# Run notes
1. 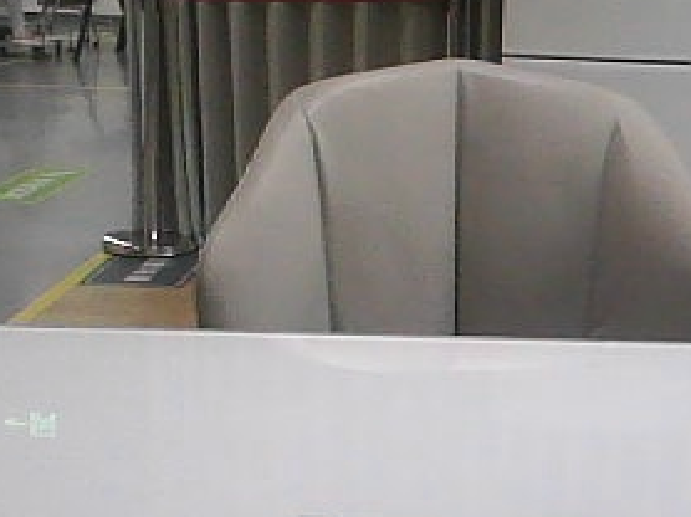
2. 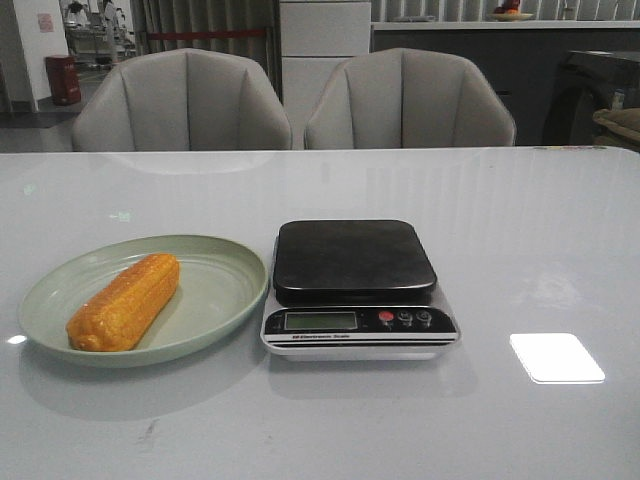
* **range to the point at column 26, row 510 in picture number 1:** 0.617 m
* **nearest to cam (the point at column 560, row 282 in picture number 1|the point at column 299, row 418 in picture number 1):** The point at column 299, row 418 in picture number 1
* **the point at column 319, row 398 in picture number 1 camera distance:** 0.762 m
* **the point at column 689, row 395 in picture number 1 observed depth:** 0.763 m
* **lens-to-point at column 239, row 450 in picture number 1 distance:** 0.687 m
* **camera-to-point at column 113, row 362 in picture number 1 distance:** 0.833 m
